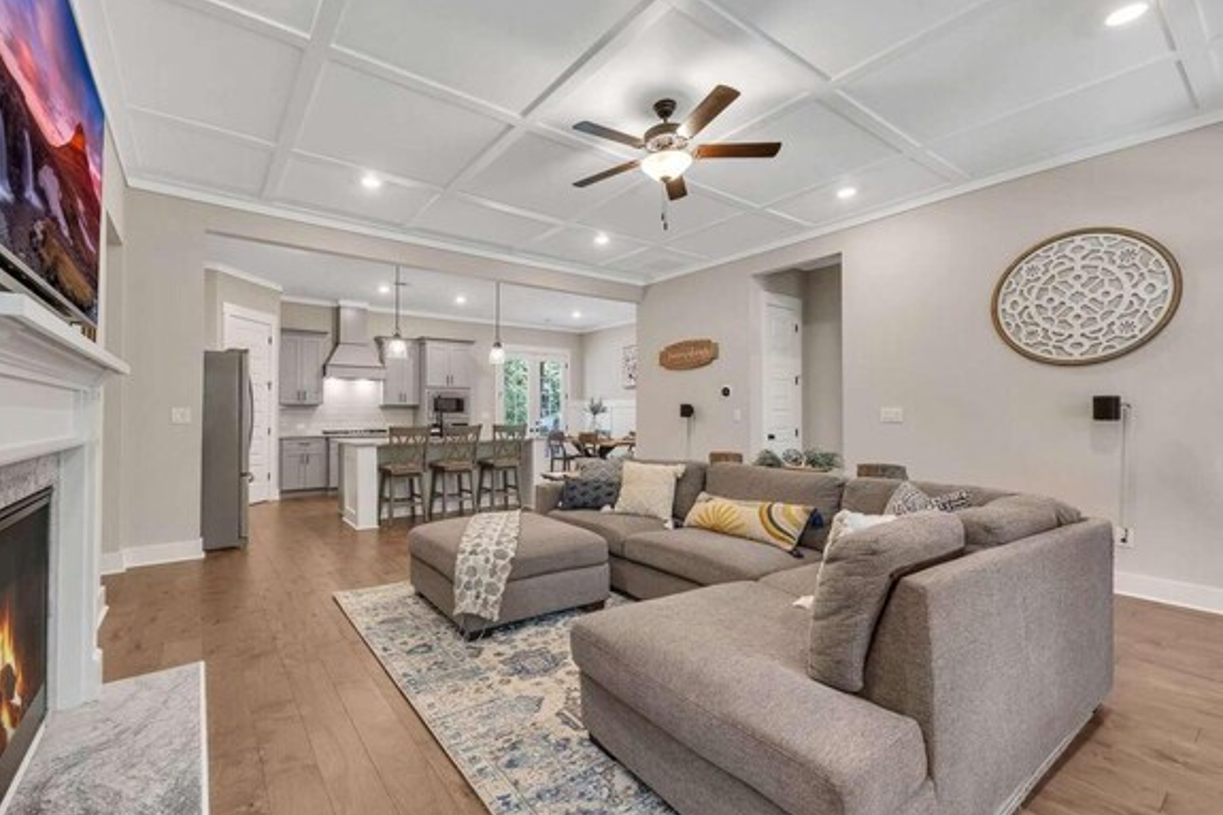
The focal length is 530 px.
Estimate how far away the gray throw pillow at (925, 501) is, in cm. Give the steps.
Edges: (889, 498), (971, 498)
True size ~ 36.3 cm
Apparent size = 971 - 889 = 82 px
Depth = focal length * true size / apparent size = 530 * 36.3 / 82 = 234.6 cm
